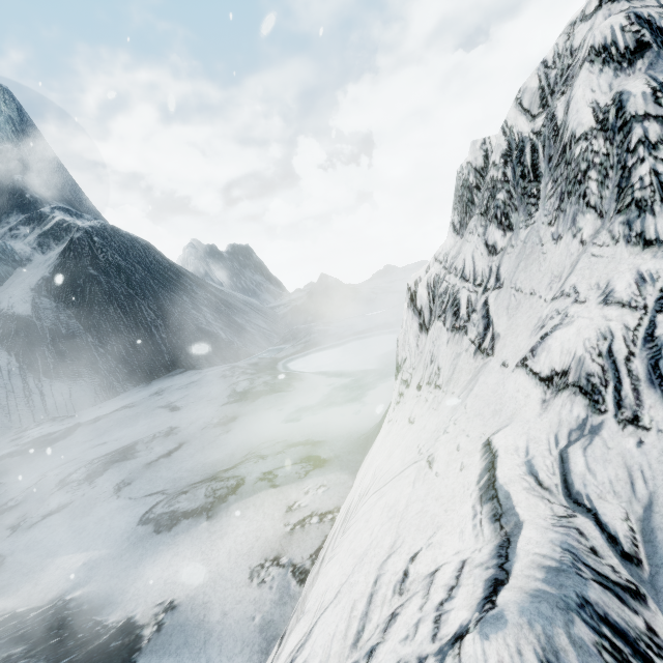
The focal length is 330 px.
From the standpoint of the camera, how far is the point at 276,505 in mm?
4117

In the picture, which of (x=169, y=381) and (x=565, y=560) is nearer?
(x=565, y=560)

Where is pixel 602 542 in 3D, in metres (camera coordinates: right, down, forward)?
(0.94, 0.73, 1.15)

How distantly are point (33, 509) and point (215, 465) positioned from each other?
10.9ft

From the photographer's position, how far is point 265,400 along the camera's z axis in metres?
9.34

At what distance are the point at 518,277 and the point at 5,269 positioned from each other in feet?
92.9

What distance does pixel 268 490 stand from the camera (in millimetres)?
4469

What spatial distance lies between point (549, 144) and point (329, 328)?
16530 millimetres

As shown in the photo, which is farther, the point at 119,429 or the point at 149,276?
the point at 149,276

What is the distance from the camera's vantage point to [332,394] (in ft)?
28.9

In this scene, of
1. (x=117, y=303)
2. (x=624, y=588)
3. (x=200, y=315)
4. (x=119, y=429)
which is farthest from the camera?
(x=200, y=315)

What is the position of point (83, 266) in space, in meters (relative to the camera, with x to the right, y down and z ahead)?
(-14.36, -3.75, 19.19)

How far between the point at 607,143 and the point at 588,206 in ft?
1.18

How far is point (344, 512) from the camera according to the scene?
9.51ft

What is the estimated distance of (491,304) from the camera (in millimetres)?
2357

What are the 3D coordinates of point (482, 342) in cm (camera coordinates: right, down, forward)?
(104, 7, 228)

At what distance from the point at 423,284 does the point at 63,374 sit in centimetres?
1818

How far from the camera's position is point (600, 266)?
179 centimetres

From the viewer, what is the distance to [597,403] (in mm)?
1447

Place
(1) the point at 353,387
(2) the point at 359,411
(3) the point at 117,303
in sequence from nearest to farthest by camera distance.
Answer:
(2) the point at 359,411, (1) the point at 353,387, (3) the point at 117,303

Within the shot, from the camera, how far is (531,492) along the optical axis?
1375 mm

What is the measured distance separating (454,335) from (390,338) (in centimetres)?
1225

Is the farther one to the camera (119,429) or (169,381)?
(169,381)
